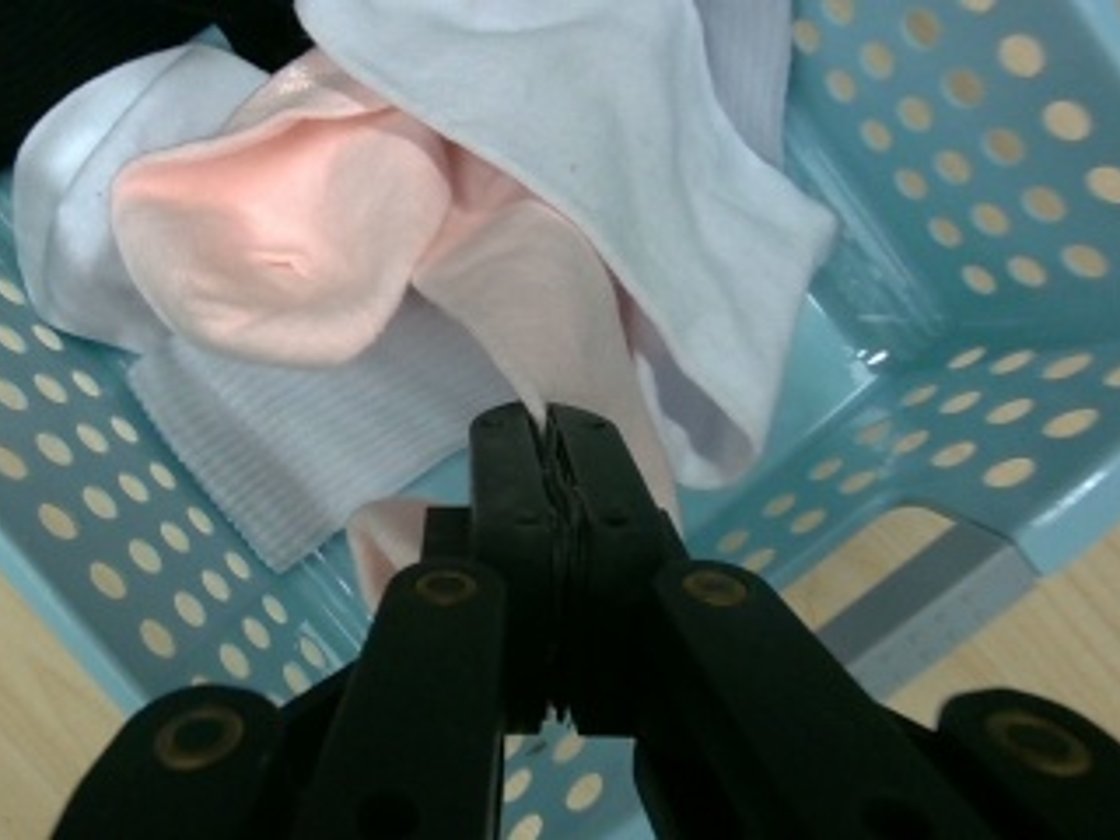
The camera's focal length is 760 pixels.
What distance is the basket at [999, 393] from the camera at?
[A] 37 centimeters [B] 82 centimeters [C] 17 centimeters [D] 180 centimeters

C

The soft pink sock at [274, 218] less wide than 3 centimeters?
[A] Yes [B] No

B

